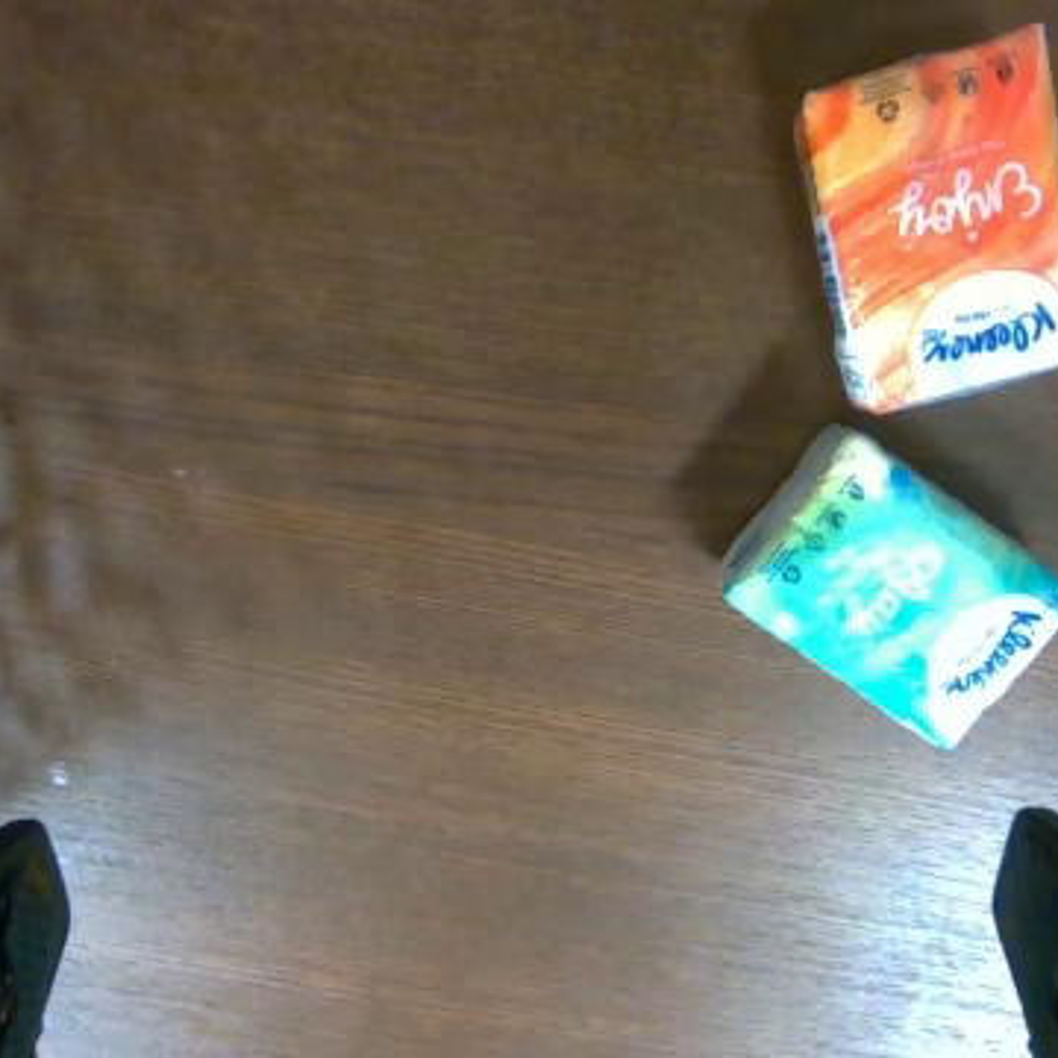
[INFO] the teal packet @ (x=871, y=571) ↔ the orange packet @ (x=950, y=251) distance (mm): 77
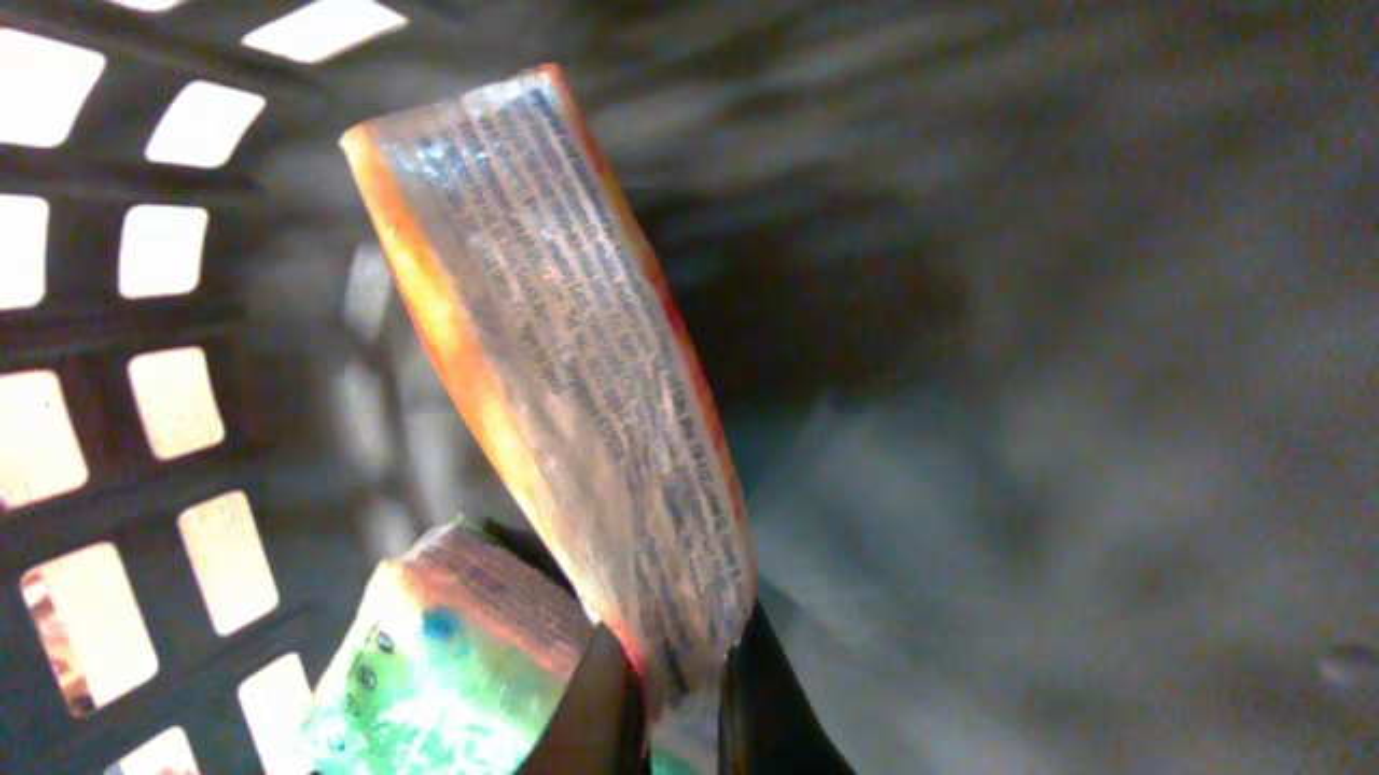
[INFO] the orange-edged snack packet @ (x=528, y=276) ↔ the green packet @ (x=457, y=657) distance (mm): 72
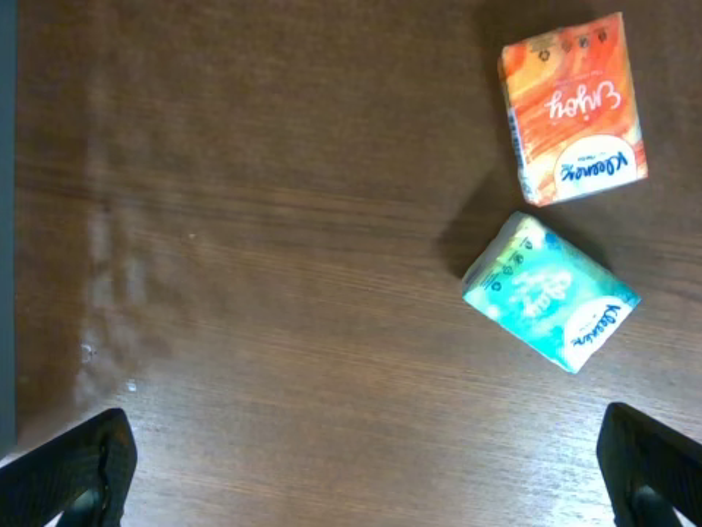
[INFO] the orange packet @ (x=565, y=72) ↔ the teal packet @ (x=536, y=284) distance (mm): 99
